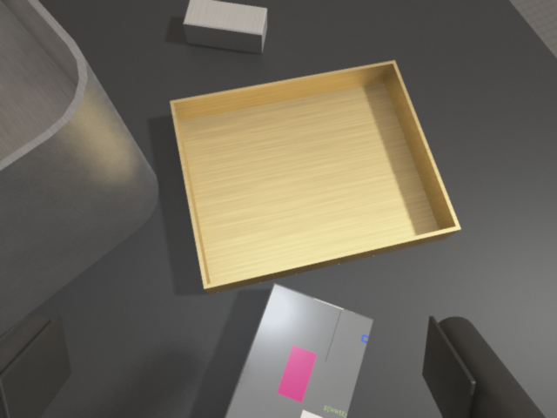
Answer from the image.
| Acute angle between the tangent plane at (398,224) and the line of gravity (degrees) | 90 |
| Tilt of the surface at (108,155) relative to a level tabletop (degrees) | 90 |
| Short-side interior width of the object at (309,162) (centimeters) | 11.0 |
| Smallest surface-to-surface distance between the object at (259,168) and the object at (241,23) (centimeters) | 3.9 |
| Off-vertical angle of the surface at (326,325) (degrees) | 90 |
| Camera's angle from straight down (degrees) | 19 |
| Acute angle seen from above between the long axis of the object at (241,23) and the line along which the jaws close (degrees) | 8 |
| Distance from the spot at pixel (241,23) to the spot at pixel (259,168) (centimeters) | 9.8 |
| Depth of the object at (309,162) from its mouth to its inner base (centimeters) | 2.0 |
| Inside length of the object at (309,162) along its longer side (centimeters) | 13.9 |
